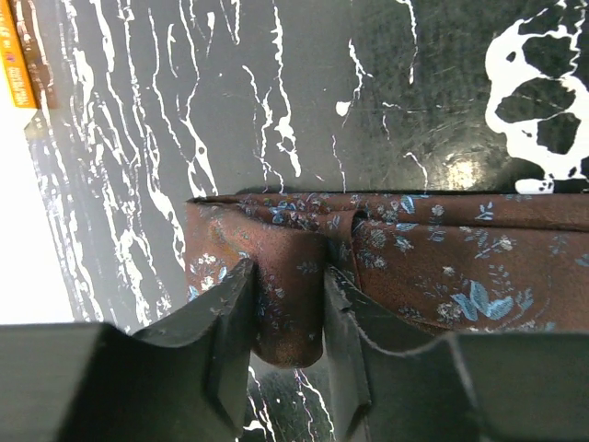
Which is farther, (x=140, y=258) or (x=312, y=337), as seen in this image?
(x=140, y=258)

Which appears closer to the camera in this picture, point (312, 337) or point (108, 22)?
point (312, 337)

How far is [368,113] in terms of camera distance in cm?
13.0

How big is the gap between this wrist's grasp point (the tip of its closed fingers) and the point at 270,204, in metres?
0.030

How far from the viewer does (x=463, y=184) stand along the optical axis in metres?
0.113

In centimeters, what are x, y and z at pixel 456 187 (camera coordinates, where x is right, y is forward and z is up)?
(5.1, 11.5, 1.2)

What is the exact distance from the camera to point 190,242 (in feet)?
0.579

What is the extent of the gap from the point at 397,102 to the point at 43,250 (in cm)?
54.9

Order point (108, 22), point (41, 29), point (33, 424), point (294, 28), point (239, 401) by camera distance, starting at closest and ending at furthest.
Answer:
1. point (33, 424)
2. point (239, 401)
3. point (294, 28)
4. point (108, 22)
5. point (41, 29)

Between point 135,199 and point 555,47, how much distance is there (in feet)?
0.863

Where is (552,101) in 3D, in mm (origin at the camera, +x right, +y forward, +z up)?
(68, 93, 32)

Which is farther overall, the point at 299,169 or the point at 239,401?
the point at 299,169

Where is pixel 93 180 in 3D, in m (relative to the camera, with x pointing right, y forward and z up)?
(-0.184, 0.324, 0.040)

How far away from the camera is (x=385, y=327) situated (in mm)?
82

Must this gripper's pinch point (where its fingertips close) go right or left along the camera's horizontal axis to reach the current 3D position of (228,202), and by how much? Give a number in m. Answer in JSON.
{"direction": "left", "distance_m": 0.030}

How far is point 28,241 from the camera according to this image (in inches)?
19.29

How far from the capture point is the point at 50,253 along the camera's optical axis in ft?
1.601

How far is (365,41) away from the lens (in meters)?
0.124

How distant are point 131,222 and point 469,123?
0.260 m

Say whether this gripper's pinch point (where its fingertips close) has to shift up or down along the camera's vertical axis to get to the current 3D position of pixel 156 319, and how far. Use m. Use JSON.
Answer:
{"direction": "down", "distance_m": 0.058}

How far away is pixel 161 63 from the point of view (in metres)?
0.211

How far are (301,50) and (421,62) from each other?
2.03 inches

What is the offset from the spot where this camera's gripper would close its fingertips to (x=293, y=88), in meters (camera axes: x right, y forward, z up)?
(0.001, 0.001, 0.076)

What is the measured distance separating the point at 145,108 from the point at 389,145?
0.581ft

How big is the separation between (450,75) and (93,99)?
0.283 m

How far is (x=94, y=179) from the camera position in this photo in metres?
0.322

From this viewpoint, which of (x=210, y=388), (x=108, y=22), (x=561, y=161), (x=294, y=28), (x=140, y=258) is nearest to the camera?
(x=210, y=388)
